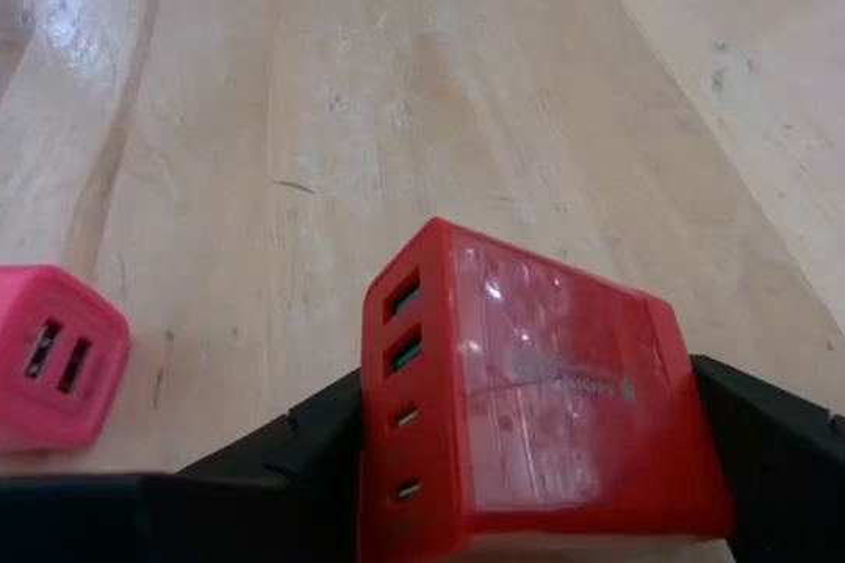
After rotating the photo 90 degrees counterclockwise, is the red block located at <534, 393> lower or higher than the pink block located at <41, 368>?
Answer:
Higher
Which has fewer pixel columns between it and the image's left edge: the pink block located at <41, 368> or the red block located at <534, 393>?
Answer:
The pink block
